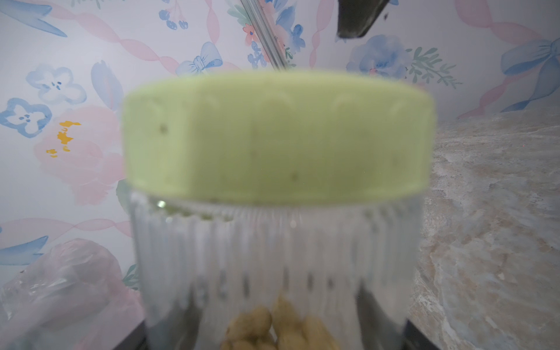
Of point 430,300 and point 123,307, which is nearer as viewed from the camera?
point 123,307

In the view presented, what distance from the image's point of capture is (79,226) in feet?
1.290

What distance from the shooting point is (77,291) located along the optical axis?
0.119 meters

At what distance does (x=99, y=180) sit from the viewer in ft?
1.342

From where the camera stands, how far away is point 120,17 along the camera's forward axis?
0.421m

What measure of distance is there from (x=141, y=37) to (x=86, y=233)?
416mm

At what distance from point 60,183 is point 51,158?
46mm

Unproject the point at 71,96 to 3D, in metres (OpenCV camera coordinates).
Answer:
(-0.397, -0.150, 0.379)

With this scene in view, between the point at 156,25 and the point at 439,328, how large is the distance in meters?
0.724

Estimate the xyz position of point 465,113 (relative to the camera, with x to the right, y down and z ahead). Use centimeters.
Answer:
(44.7, -14.4, 46.2)

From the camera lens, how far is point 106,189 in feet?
1.369

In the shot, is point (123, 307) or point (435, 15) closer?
point (123, 307)

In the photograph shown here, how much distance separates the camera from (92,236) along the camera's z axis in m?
0.407

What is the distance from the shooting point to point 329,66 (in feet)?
1.919

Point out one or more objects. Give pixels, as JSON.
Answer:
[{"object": "clear ribbed jar", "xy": [272, 258]}]

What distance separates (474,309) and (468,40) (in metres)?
0.454

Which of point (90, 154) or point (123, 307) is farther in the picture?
point (90, 154)

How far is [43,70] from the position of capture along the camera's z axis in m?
0.356
